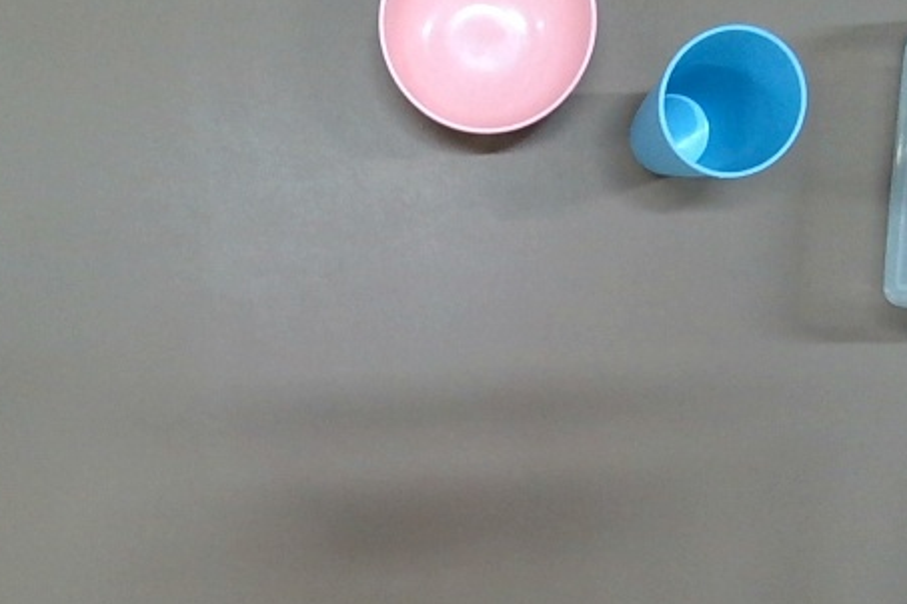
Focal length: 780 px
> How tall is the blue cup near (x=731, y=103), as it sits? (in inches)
3.7 in
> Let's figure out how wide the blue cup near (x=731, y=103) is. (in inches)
3.5 in
